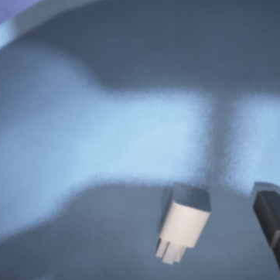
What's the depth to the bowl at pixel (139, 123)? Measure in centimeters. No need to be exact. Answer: 11 centimeters
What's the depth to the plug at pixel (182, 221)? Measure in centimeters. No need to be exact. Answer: 11 centimeters
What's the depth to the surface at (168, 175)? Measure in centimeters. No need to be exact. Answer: 12 centimeters
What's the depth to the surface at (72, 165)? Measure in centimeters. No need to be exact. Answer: 11 centimeters
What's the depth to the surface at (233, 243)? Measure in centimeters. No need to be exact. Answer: 13 centimeters
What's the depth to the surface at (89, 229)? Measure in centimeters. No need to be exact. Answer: 13 centimeters
